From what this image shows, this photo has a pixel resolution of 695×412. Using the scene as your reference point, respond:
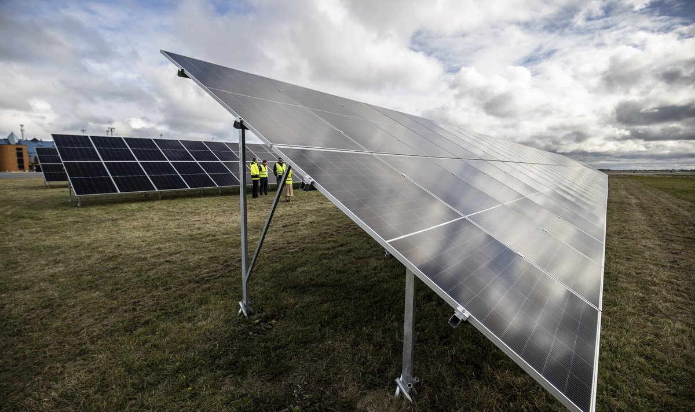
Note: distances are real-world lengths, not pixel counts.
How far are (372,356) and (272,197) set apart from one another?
14.0 metres

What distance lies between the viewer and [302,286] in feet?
20.3

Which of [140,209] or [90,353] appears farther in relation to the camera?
[140,209]

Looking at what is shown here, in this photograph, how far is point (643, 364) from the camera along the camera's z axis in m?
4.23

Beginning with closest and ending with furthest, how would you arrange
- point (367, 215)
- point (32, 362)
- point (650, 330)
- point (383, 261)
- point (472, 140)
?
point (367, 215) → point (32, 362) → point (650, 330) → point (383, 261) → point (472, 140)

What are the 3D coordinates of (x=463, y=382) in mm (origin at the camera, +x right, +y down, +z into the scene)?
(1431, 2188, 3754)

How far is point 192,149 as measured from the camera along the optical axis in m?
20.6

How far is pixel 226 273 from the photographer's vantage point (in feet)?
22.1

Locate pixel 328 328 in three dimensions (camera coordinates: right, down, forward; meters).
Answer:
(-0.30, 1.92, 4.77)

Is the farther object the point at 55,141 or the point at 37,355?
the point at 55,141

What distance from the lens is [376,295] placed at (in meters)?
5.90

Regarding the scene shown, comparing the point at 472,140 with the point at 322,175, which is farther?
the point at 472,140

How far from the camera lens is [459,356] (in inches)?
167

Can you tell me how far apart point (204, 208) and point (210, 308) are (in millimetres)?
9724

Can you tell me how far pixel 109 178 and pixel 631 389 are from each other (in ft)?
61.8

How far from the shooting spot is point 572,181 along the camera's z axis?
13180 millimetres

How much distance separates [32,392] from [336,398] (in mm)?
3468

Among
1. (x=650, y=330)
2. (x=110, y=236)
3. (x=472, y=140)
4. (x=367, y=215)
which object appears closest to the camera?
(x=367, y=215)

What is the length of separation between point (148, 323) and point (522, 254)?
5470mm

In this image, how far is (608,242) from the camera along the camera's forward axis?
1033 cm

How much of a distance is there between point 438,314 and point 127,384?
15.0ft

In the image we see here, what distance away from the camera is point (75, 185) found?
1321cm

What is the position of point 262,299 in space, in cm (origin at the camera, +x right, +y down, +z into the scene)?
(-156, 173, 559)
